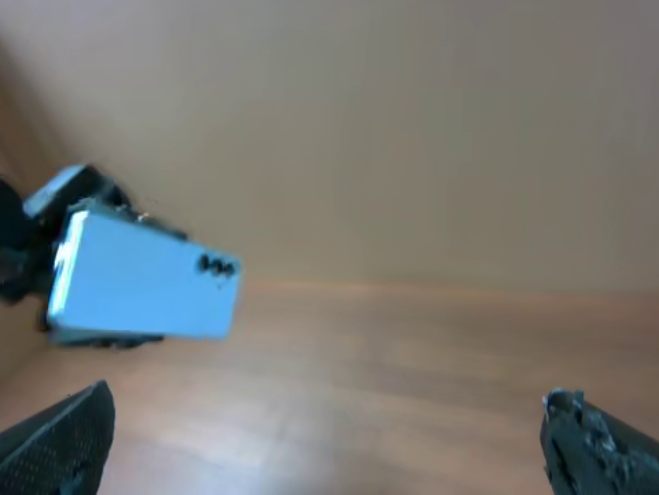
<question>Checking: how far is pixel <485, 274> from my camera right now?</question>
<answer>705 millimetres or so.</answer>
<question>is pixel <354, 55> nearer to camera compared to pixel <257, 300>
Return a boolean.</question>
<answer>true</answer>
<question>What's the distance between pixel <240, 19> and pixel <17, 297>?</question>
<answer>Estimated: 465 millimetres.</answer>
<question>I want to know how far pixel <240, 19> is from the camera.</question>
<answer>Roughly 628 millimetres.</answer>
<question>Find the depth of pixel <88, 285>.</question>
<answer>Looks like 268 millimetres.</answer>
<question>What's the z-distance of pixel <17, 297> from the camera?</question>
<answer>Pixel <17, 297> sits about 377 millimetres away.</answer>
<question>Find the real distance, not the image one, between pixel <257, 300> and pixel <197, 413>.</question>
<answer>It comes to 265 millimetres.</answer>
